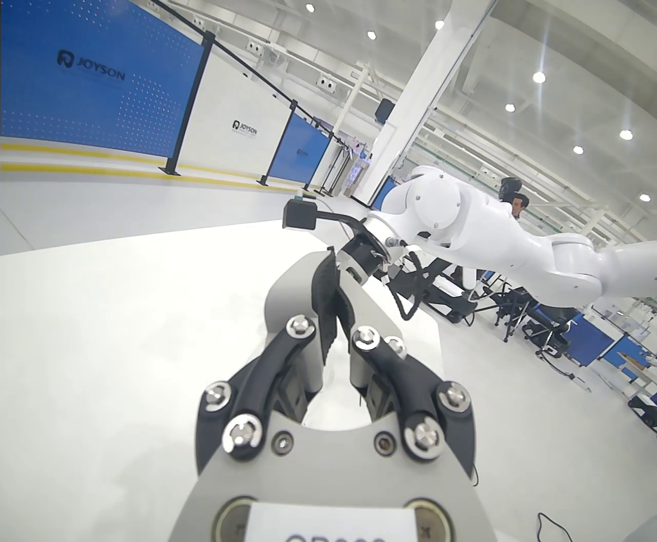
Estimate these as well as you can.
What's the range from the camera to the spot at pixel x=477, y=354?
2.26 metres
Checking: how far is the spot at pixel x=170, y=479 from the spot at pixel x=477, y=354?
2.61 metres
Work out how far the spot at pixel x=372, y=315 is from the camera's viewpoint.
0.10 metres
Is it more than 0.97 metres from the camera to the spot at pixel x=92, y=197? Reply YES or NO.
YES
In this picture, how far from the camera is the spot at pixel x=170, y=479?
0.18 metres
Where along the depth axis is the spot at pixel x=222, y=349, counting from the camera?
0.30 metres
